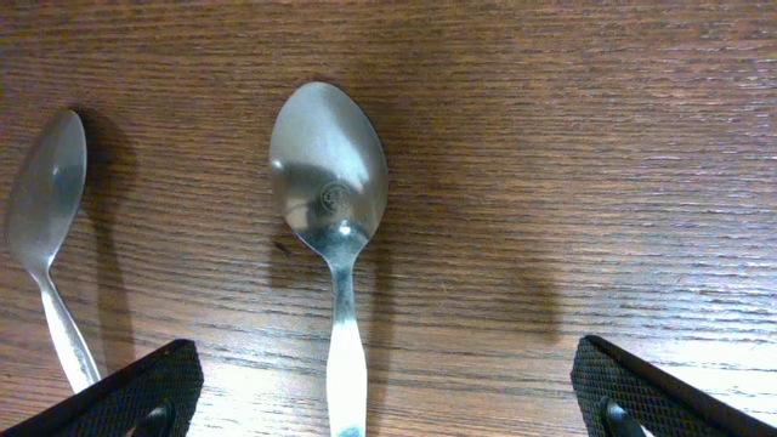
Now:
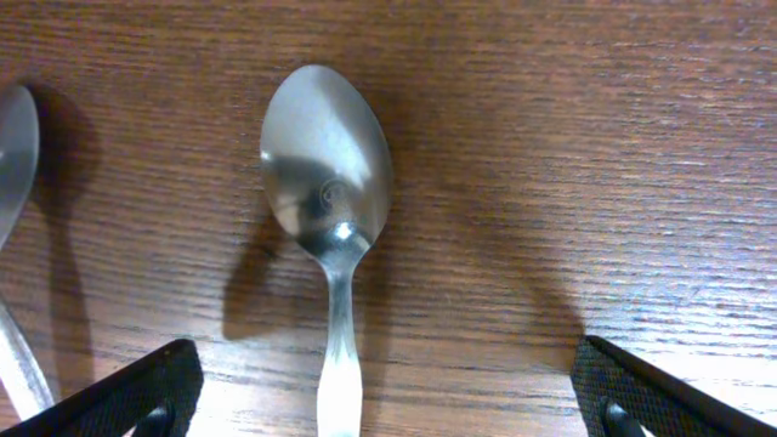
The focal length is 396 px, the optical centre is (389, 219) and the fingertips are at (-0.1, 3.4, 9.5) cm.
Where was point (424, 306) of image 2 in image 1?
[423, 296]
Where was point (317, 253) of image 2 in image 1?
[321, 248]
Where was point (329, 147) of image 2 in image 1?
[329, 154]
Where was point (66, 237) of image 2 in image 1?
[110, 239]
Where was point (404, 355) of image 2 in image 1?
[406, 341]
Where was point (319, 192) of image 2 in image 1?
[321, 194]
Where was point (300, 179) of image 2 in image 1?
[305, 183]
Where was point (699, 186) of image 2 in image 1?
[676, 179]
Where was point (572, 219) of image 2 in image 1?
[556, 212]
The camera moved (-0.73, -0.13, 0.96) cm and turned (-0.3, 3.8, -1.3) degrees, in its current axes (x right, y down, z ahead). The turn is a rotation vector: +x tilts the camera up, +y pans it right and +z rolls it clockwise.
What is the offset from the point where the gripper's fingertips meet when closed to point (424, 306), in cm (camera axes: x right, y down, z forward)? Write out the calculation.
Match in image 1: (423, 296)
Lens distortion: small
Without the rotation = (423, 296) rotated by (0.3, -3.8, 1.3) degrees = (395, 294)
Parallax in x = 395 - 424 = -29 px
Pixels from centre = 395 - 389 = 6 px
Depth = (focal length · move right - pixels from centre · move ahead) / parallax = (396 · (-0.73) - 6 · 0.96) / (-29) = (-289.08 - 5.76) / (-29) = -294.84 / (-29) = 10.2 cm
Right of the camera = (x - centre x) · depth / focal length = (424 - 389) · 10.2 / 396 = 0.9 cm
Down from the camera = (y - centre y) · depth / focal length = (306 - 219) · 10.2 / 396 = 2.2 cm
From the fingertips = (right, down, depth) - fingertips = (0.9, 2.2, 10.2) - (-0.1, 3.4, 9.5) = (1.0, -1.2, 0.7) cm
Between the fingers? maybe
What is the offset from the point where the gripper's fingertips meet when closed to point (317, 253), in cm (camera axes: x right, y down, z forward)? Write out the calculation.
Match in image 1: (321, 248)
Lens distortion: small
Without the rotation = (321, 248) rotated by (0.3, -3.8, 1.3) degrees = (293, 244)
Parallax in x = 293 - 317 = -24 px
Pixels from centre = 293 - 389 = -96 px
Depth = (focal length · move right - pixels from centre · move ahead) / parallax = (396 · (-0.73) - (-96) · 0.96) / (-24) = (-289.08 - (-92.16)) / (-24) = -196.92 / (-24) = 8.2 cm
Right of the camera = (x - centre x) · depth / focal length = (317 - 389) · 8.2 / 396 = -1.5 cm
Down from the camera = (y - centre y) · depth / focal length = (253 - 219) · 8.2 / 396 = 0.7 cm
From the fingertips = (right, down, depth) - fingertips = (-1.5, 0.7, 8.2) - (-0.1, 3.4, 9.5) = (-1.4, -2.7, -1.3) cm
Between the fingers? no
